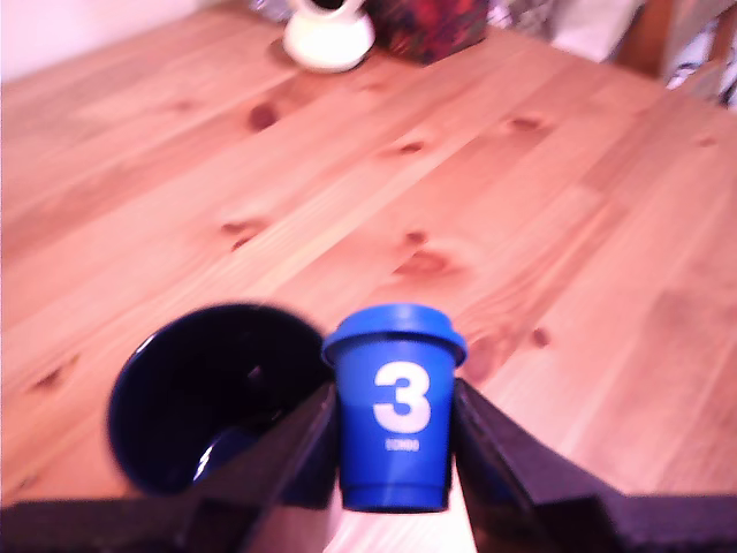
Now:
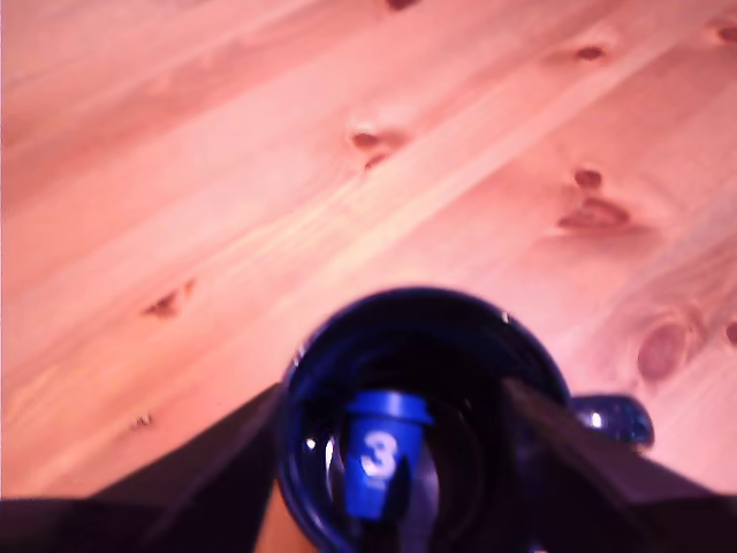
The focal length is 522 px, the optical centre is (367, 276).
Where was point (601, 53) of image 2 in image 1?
[422, 146]
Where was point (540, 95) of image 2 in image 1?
[375, 181]
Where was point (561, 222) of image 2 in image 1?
[395, 272]
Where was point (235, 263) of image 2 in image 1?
[116, 337]
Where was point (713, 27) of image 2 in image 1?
[505, 120]
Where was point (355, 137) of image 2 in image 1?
[223, 226]
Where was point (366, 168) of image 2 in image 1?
[233, 249]
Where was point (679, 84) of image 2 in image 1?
[482, 163]
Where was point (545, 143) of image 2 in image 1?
[380, 215]
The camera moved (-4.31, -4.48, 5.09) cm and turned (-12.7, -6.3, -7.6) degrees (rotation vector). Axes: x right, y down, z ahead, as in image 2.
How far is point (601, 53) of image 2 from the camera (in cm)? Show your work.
In image 1: (422, 146)
Lens distortion: small
Corrected for the turn = (422, 146) rotated by (12.7, 6.3, 7.6) degrees = (515, 23)
Disparity in x = 515 - 601 = -86 px
Pixels from centre = 515 - 367 = 148 px
Depth = (focal length · move right - pixels from centre · move ahead) / disparity = (522 · (-4.31) - 148 · 5.09) / (-86) = (-2249.82 - 753.32) / (-86) = -3003.14 / (-86) = 34.9 cm
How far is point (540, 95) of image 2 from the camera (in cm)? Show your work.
In image 1: (375, 181)
Lens distortion: small
Corrected for the turn = (375, 181) rotated by (12.7, 6.3, 7.6) degrees = (457, 59)
Disparity in x = 457 - 540 = -83 px
Pixels from centre = 457 - 367 = 90 px
Depth = (focal length · move right - pixels from centre · move ahead) / disparity = (522 · (-4.31) - 90 · 5.09) / (-83) = (-2249.82 - 458.1) / (-83) = -2707.92 / (-83) = 32.6 cm
